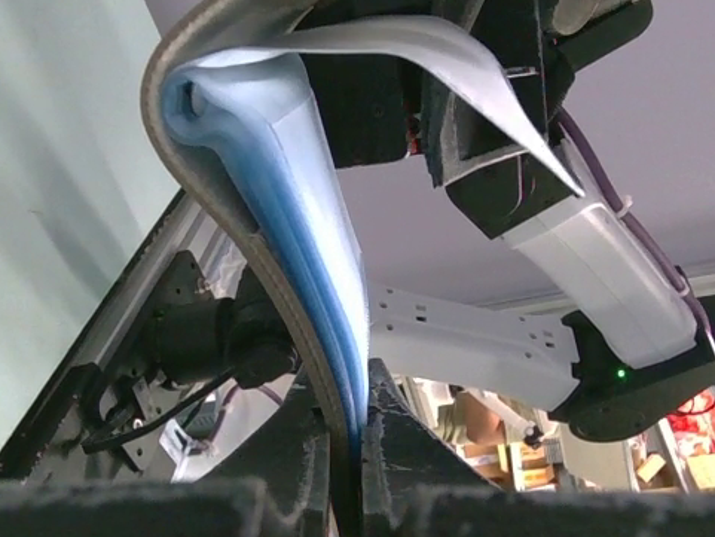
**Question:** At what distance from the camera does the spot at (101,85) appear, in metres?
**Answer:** 0.513 m.

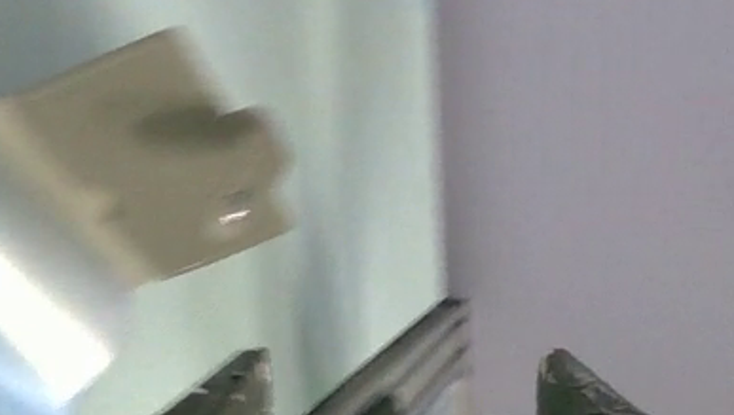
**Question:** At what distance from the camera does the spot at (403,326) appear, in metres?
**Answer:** 0.662 m.

